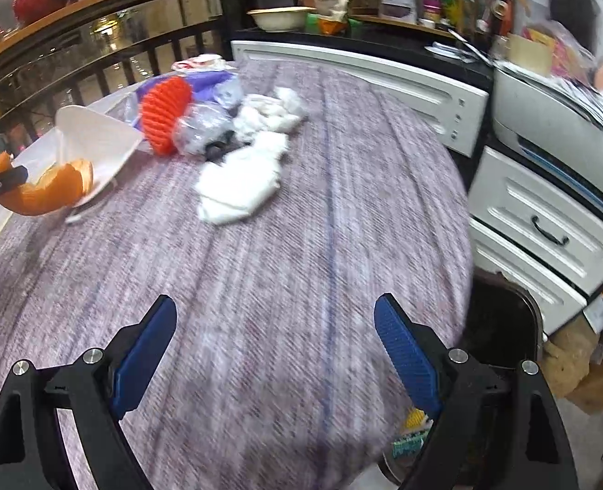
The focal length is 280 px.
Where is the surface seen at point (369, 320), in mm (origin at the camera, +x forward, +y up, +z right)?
(156, -43, 39)

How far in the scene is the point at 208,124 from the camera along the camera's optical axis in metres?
0.239

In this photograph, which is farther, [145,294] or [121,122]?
[121,122]

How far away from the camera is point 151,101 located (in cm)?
22.9

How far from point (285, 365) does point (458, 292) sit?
4.56 inches

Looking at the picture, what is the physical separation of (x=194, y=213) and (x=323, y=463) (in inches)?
7.77

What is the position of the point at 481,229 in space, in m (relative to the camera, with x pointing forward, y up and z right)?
(0.576, 0.029, 0.428)

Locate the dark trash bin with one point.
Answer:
[502,317]

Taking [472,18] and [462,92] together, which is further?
[472,18]

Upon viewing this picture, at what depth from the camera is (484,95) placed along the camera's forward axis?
395 mm

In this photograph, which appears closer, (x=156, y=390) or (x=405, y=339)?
(x=405, y=339)

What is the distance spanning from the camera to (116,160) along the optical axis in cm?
24.3

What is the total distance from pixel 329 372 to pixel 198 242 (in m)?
0.128

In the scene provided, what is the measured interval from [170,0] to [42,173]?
1.282 metres

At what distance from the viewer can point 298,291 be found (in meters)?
0.170

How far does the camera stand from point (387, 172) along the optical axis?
243mm

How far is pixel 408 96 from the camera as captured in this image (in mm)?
515

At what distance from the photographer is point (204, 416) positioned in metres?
0.122
